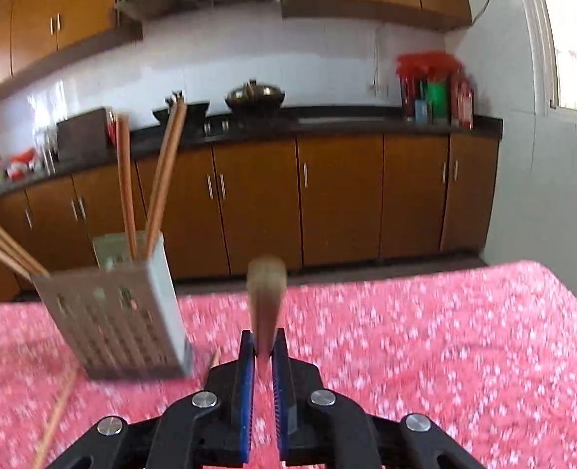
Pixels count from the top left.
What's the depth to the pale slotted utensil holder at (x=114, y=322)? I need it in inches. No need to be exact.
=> 9 inches.
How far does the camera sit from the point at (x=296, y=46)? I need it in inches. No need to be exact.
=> 65 inches.
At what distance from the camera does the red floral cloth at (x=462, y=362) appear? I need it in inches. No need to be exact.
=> 11 inches.
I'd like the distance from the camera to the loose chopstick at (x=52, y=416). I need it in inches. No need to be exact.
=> 8 inches.
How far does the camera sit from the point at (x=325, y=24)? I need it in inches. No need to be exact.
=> 63 inches.
